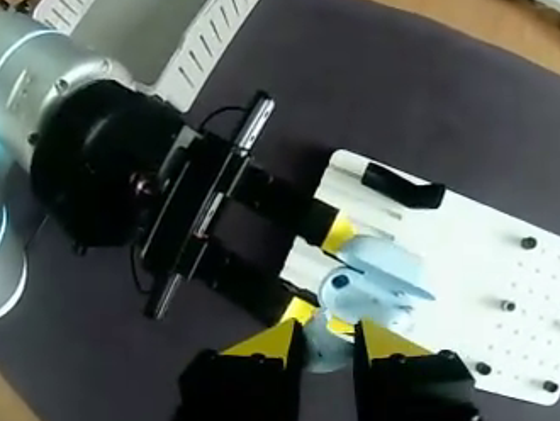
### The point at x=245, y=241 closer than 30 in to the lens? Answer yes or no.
yes

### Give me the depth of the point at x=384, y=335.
The depth is 3.8 in.

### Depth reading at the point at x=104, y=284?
14.0 in from the camera.

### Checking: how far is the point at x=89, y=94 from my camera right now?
Roughly 4.8 in.

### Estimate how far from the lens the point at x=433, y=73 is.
12.8 in.

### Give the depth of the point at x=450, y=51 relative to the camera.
Around 12.9 in.

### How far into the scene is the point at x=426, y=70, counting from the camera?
I'd estimate 12.9 in.

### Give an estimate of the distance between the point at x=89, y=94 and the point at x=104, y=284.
Around 11.4 in, point to point.

